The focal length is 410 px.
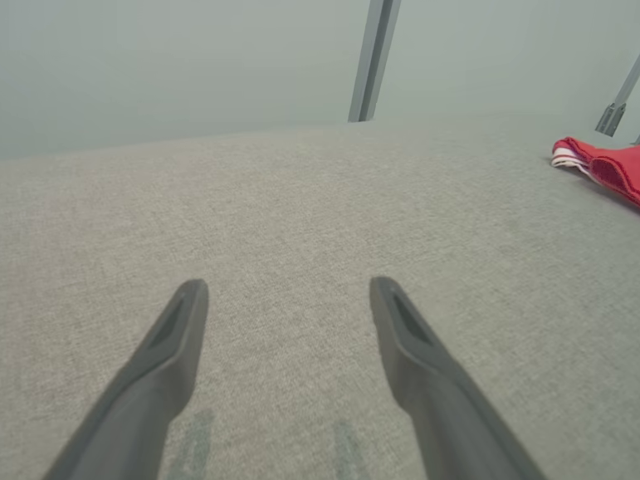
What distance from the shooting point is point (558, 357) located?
0.183 meters

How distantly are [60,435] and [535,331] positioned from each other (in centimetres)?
19.8

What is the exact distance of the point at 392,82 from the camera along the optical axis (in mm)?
829

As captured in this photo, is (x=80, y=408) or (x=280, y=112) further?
(x=280, y=112)

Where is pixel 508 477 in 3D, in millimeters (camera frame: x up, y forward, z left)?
(-33, 56, -26)

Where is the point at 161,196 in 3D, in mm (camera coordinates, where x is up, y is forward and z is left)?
(27, 247, 98)

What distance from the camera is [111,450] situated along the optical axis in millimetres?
58

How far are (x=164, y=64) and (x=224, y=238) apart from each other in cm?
47.9

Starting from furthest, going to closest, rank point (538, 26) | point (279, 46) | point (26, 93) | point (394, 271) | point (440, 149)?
point (538, 26), point (279, 46), point (26, 93), point (440, 149), point (394, 271)

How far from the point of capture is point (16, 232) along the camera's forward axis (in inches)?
7.86

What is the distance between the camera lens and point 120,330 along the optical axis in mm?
156

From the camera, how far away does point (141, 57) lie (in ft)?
1.845

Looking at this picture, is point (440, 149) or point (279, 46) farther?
point (279, 46)

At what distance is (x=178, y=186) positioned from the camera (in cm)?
26.0

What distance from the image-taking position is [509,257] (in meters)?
0.238

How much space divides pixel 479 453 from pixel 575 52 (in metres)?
1.268

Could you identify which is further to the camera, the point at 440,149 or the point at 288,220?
the point at 440,149

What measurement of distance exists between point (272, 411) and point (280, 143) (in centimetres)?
25.3

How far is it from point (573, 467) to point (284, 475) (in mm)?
103

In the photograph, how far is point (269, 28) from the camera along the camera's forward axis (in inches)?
25.11

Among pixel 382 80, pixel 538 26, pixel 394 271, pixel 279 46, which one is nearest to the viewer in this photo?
pixel 394 271

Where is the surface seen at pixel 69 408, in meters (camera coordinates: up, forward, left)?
(-0.056, 0.127, 0.084)

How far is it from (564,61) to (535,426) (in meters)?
1.181
